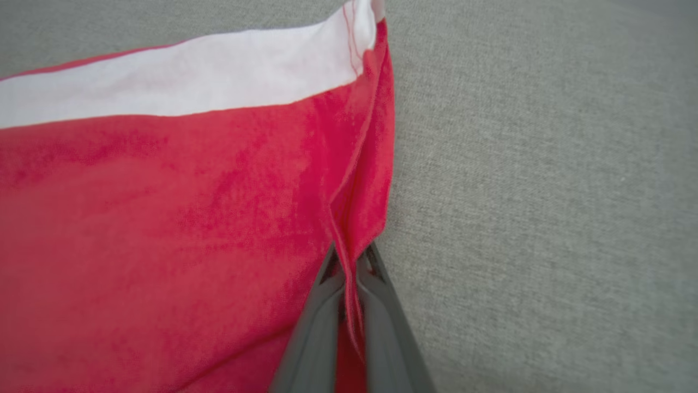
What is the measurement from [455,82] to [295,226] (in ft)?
0.33

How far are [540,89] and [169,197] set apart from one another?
0.17 metres

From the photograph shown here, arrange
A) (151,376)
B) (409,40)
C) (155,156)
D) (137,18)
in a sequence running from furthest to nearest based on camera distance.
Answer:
1. (137,18)
2. (409,40)
3. (155,156)
4. (151,376)

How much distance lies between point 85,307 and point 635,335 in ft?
0.63

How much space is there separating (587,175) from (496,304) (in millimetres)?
67

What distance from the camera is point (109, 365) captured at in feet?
0.28

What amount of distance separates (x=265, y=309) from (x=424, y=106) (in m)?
0.11

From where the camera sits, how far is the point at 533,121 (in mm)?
115

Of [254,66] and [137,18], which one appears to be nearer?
[254,66]

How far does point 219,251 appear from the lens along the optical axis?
0.323 feet

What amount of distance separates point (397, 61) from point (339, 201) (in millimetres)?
81

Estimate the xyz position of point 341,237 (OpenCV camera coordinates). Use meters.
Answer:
(-0.003, 0.007, 0.094)

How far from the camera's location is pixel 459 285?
0.308ft

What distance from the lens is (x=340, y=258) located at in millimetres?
88

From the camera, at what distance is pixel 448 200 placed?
10.4 centimetres

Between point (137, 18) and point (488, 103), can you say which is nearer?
point (488, 103)

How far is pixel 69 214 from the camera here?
103 millimetres

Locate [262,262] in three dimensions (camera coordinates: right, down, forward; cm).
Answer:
(-3.1, 1.6, 9.6)

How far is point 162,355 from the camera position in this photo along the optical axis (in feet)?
0.29

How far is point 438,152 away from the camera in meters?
0.11

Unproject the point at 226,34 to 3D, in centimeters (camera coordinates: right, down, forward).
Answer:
(-6.1, -9.2, 13.2)

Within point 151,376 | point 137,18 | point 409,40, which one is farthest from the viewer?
point 137,18
